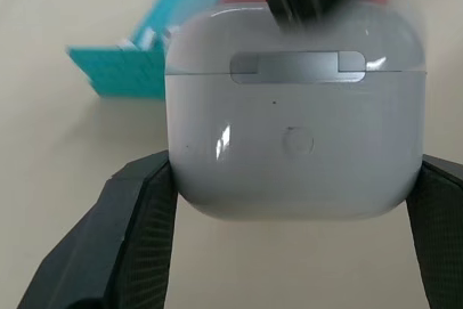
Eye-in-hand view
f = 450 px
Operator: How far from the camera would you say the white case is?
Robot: around 8.6 cm
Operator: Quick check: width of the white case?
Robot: around 3.7 cm
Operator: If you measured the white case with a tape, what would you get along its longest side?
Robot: around 5.2 cm
